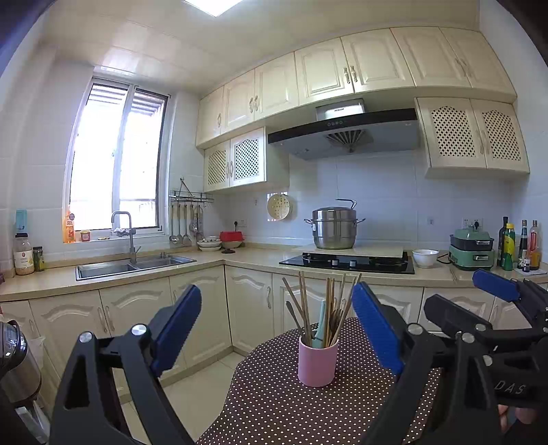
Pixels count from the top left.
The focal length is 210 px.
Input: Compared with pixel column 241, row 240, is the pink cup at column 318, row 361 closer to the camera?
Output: Yes
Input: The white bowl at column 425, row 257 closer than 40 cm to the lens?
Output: No
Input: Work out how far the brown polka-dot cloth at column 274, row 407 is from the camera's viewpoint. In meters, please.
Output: 0.269 m
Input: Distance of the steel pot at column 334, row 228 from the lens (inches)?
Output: 45.0 in
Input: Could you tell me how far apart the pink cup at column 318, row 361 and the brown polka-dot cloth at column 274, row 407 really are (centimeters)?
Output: 11.9 cm
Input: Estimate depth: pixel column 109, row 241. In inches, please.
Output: 44.4 in
